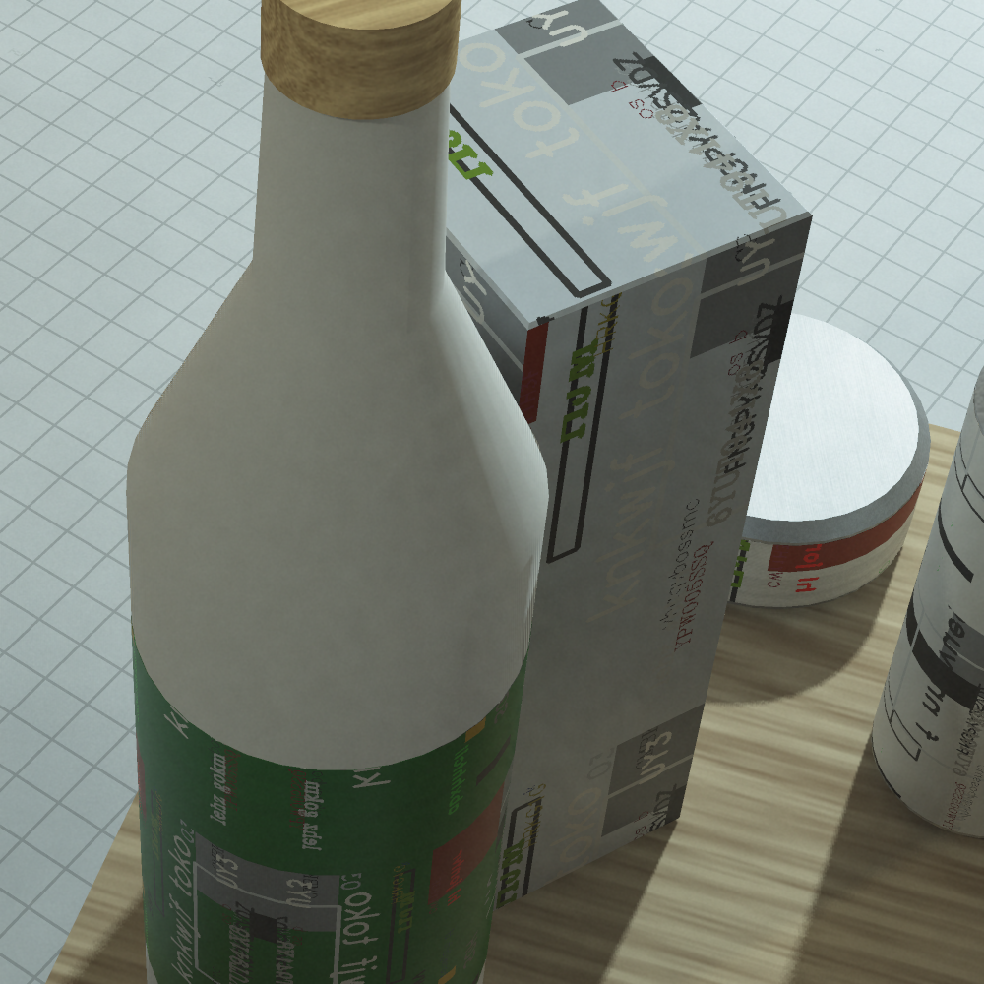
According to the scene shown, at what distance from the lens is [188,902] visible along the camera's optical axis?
0.535 m

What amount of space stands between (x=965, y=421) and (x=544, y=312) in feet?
0.472

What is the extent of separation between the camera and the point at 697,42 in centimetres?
86.8

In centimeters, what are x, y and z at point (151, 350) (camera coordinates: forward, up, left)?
(75.9, 4.0, 9.7)

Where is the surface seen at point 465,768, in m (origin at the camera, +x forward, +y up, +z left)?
(0.502, -0.052, 0.005)

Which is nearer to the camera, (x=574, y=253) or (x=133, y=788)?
(x=574, y=253)

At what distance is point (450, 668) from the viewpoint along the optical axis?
0.472 meters

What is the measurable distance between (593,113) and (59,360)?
0.885 ft

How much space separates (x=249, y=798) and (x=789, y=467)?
246mm

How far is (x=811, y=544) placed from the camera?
688 millimetres

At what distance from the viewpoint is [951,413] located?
765 millimetres

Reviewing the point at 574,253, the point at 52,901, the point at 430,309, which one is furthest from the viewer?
the point at 52,901

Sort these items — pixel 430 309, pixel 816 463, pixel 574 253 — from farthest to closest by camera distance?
pixel 816 463, pixel 574 253, pixel 430 309

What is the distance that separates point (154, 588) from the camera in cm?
47.2

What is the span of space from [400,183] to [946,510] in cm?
23.5

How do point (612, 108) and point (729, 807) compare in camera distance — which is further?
point (729, 807)

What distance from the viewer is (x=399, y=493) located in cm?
44.7

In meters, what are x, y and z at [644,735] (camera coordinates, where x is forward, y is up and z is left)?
(0.623, -0.057, -0.035)

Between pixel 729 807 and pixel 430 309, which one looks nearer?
pixel 430 309

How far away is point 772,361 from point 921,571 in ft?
0.361

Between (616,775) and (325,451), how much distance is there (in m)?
0.209

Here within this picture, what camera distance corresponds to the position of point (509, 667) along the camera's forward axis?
1.616 feet

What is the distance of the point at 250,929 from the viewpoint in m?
0.528
